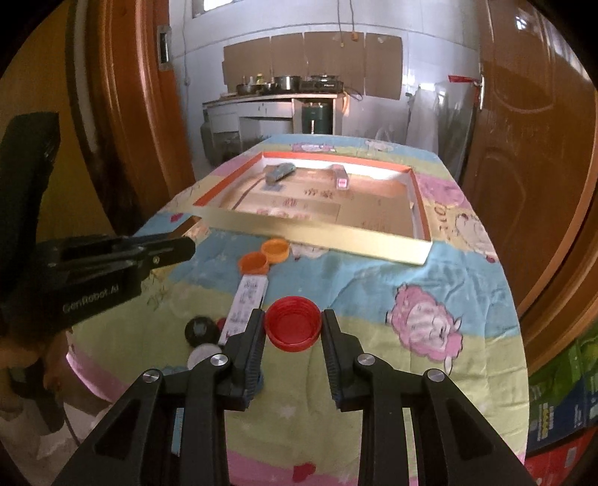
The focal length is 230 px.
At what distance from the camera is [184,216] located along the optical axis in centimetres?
32.6

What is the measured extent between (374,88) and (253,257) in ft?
7.035

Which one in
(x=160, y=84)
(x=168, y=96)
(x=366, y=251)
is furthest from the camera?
(x=168, y=96)

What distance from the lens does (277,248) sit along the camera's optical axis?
24.6 centimetres

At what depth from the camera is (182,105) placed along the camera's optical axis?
2.183m

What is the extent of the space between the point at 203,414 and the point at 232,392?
16 mm

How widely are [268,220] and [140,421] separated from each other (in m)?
0.233

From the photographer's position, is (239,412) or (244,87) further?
(244,87)

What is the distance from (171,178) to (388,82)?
2.080m

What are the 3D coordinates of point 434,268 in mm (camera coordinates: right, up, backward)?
(154, -15, -222)

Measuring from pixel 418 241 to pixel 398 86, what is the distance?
211.9 cm

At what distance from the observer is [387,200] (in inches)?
12.62

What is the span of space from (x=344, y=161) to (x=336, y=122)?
149.6cm

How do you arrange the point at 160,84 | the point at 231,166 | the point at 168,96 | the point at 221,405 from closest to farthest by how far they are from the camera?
the point at 221,405, the point at 160,84, the point at 168,96, the point at 231,166

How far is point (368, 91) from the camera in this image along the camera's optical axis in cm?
160.7

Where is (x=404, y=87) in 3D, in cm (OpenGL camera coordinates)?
(98.1, 150.0, -147.7)

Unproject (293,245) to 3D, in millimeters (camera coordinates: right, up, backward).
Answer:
(-2, 12, -260)

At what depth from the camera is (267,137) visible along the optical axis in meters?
1.967

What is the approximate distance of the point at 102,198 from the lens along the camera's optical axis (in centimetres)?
25.3

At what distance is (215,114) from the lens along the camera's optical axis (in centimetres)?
171.6

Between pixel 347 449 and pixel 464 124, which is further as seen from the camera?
pixel 464 124

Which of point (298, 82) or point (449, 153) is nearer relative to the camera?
point (449, 153)

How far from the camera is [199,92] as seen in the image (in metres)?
2.037
